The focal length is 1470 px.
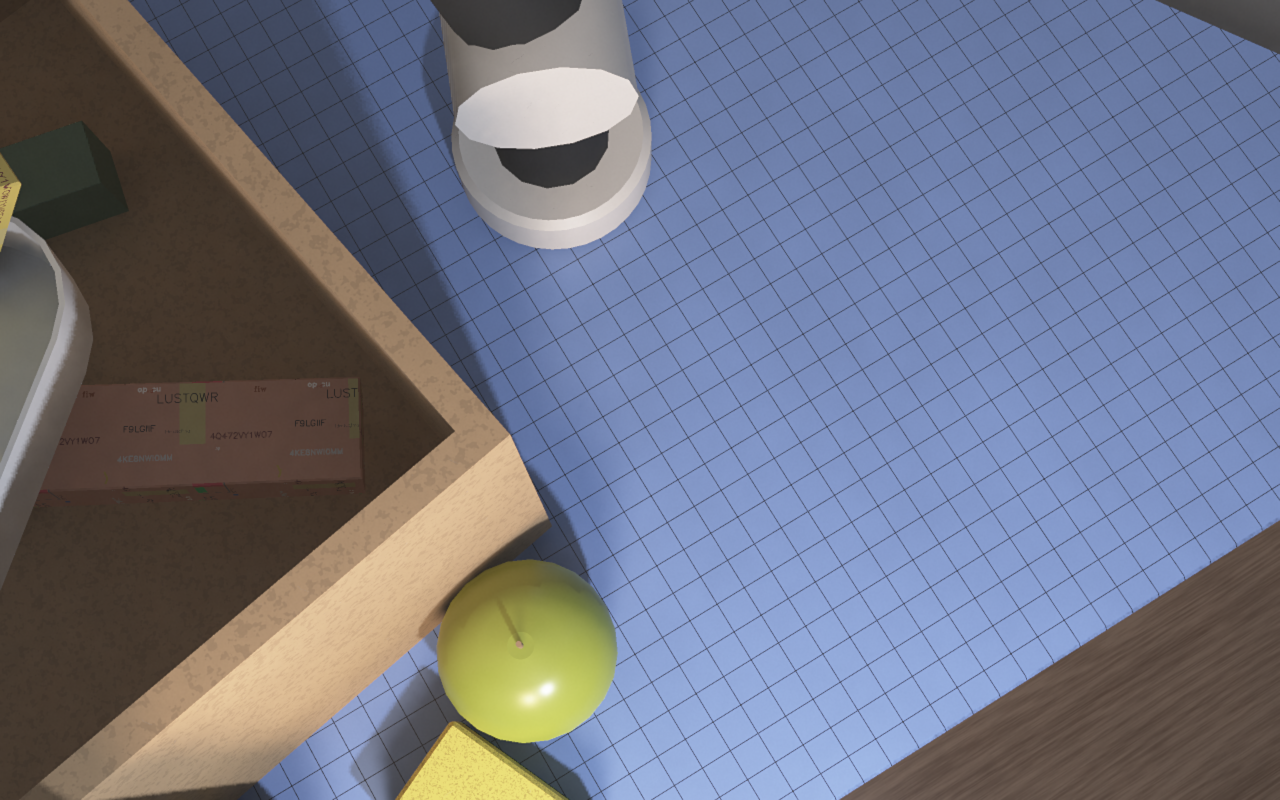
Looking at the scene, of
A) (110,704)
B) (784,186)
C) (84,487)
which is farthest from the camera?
(784,186)

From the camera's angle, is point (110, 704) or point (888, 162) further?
point (888, 162)

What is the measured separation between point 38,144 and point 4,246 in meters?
0.14

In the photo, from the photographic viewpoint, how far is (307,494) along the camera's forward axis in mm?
642

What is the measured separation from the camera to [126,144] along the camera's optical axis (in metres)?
0.74

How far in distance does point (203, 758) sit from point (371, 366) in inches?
9.00

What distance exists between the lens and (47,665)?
0.69m

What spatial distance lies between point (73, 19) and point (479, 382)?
28.8 centimetres

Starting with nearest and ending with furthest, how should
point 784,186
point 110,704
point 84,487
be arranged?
point 84,487, point 110,704, point 784,186

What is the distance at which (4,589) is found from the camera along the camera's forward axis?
69.3cm

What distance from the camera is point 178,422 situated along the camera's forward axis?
60.7cm

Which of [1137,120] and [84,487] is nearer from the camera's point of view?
[84,487]

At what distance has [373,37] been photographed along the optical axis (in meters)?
0.76

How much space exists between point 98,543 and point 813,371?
35.3 centimetres

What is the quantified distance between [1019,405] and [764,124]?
190mm

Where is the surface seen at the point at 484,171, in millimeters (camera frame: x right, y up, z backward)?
(-75, 110, -704)

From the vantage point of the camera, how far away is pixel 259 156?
0.51 metres

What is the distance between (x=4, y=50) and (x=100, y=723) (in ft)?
1.14

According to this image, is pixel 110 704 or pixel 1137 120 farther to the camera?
pixel 1137 120

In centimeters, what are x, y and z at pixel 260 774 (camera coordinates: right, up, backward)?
(-17.2, -17.0, -66.5)

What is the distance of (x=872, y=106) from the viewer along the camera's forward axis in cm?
74.8

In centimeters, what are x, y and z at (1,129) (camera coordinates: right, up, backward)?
(-32.4, 13.7, -74.5)

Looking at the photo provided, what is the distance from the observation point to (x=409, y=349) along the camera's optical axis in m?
0.49
